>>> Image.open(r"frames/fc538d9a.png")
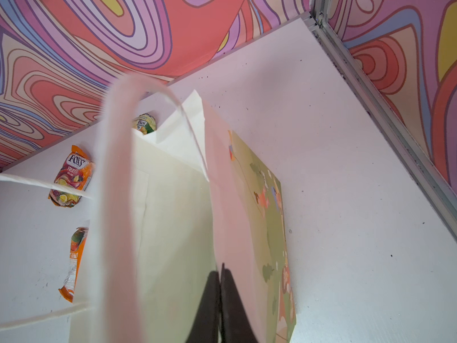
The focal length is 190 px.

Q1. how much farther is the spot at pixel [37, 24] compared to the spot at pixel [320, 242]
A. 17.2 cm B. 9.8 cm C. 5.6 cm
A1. C

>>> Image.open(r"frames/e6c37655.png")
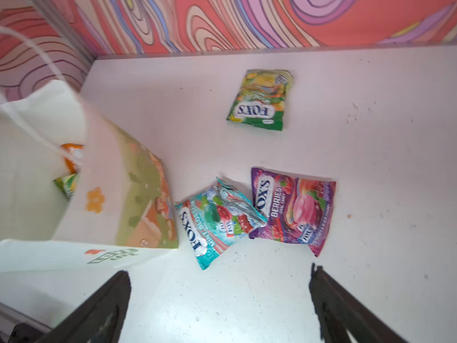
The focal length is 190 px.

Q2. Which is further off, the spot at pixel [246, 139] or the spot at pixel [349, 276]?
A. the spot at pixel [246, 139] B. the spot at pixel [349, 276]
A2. A

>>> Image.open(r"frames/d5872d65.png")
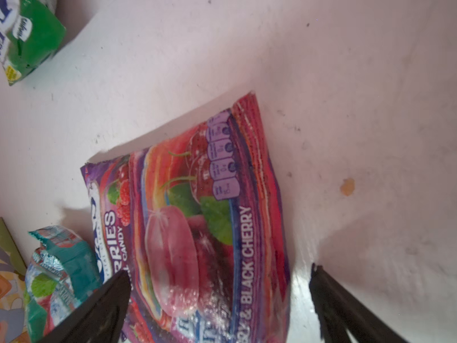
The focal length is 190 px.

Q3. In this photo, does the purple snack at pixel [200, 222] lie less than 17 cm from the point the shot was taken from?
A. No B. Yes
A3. B

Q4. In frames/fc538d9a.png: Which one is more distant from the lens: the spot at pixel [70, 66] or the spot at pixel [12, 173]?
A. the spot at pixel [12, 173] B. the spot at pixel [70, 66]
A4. A

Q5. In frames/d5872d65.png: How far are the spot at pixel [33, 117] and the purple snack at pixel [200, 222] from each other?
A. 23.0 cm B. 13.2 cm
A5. A

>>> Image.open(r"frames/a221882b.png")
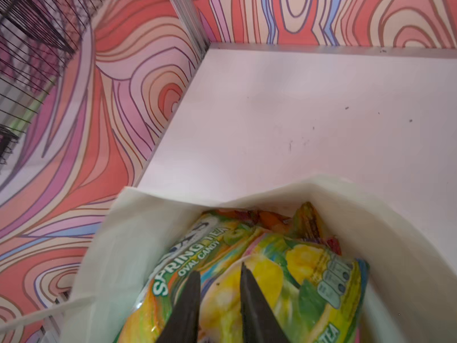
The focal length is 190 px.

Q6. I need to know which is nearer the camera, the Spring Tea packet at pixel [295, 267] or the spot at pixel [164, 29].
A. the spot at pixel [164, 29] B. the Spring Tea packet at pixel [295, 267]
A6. B

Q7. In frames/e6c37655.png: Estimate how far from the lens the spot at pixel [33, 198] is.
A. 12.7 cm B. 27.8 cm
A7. B

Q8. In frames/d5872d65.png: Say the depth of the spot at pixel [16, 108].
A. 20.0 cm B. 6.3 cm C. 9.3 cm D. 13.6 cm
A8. A

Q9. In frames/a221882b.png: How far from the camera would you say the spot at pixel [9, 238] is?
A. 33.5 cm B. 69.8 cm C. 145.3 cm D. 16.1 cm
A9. A

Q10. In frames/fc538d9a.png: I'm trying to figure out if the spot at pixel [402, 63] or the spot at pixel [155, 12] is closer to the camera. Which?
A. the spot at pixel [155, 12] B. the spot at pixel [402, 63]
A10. B

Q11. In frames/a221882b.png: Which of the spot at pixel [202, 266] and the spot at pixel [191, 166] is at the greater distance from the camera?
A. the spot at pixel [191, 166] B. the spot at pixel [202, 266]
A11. A

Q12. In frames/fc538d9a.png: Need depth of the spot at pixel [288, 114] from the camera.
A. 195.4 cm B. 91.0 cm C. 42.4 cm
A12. C

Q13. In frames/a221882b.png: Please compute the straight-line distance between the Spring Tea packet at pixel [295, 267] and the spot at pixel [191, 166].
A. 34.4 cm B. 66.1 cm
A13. A

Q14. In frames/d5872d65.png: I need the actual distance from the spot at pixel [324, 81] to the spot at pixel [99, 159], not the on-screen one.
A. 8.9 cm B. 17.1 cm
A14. B

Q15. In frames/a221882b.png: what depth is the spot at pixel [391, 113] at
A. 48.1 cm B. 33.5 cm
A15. B

